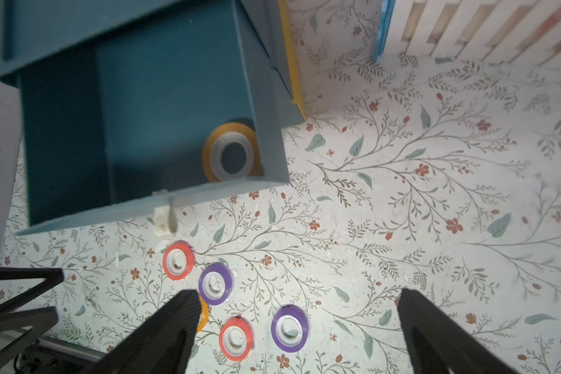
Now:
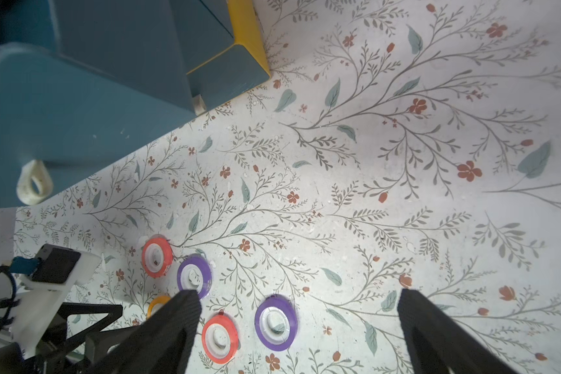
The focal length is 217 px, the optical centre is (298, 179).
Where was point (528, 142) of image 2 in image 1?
[496, 211]
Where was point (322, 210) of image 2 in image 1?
[338, 239]
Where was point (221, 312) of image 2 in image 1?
[238, 316]
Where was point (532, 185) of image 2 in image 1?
[495, 243]
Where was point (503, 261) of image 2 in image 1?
[470, 295]
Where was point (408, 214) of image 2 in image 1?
[407, 252]
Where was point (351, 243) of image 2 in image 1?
[359, 269]
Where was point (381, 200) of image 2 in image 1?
[387, 238]
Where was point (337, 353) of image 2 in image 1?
[340, 356]
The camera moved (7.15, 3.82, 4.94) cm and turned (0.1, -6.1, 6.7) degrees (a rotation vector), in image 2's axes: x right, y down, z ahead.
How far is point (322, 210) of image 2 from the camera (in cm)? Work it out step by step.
Match in image 1: (338, 239)
Lens distortion: small
Corrected for the turn = (338, 239) rotated by (-0.1, 6.1, -6.7) degrees = (369, 234)
Parallax in x = 369 - 322 = 47 px
Pixels from centre = 369 - 298 = 71 px
Depth = (focal length × move right - pixels from centre × move ahead) / parallax = (217 × 7.15 - 71 × 4.94) / 47 = (1551.55 - 350.74) / 47 = 1200.81 / 47 = 25.5 cm
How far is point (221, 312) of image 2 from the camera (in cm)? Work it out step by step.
Match in image 1: (238, 316)
Lens distortion: small, but non-square pixels can throw off triangulation
Depth by eye ≈ 29.4 cm
